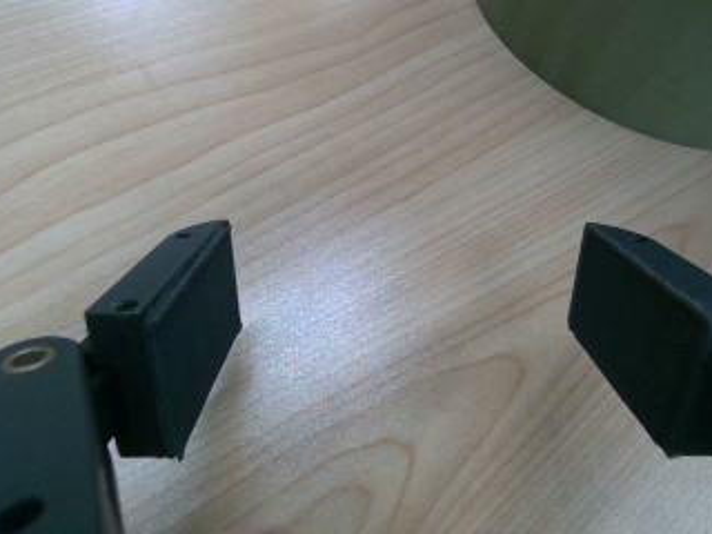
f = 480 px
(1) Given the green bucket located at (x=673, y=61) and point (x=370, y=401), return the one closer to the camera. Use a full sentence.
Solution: Of the two, the green bucket located at (x=673, y=61) and point (x=370, y=401), the one nearest the camera is point (x=370, y=401).
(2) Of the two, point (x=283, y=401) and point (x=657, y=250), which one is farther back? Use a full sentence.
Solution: Between point (x=283, y=401) and point (x=657, y=250), the more distant from the lens is point (x=283, y=401).
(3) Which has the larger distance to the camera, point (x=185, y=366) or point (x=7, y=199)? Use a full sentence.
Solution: Between point (x=185, y=366) and point (x=7, y=199), the greater distance from the camera belongs to point (x=7, y=199).
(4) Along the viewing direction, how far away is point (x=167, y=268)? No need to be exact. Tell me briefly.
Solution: Along the camera's viewing axis, point (x=167, y=268) is 3 inches out.
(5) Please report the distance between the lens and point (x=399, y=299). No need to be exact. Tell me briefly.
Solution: The scene depth at point (x=399, y=299) is 5 inches.
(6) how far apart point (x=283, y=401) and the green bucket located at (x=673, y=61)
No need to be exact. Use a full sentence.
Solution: The real-world distance between point (x=283, y=401) and the green bucket located at (x=673, y=61) is approximately 6 inches.
